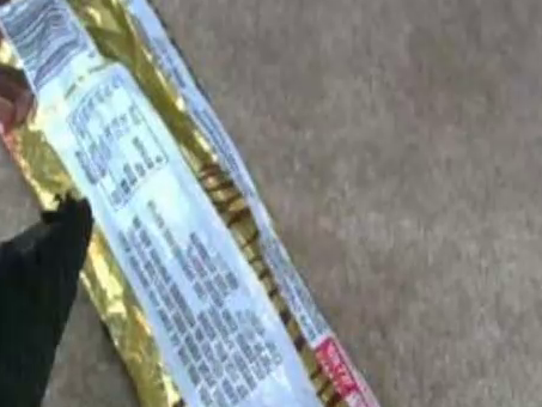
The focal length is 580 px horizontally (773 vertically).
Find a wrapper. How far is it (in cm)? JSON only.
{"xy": [188, 268], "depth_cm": 18.7}
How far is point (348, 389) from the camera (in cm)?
19.4
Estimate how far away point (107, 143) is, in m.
0.199
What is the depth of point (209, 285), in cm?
18.5
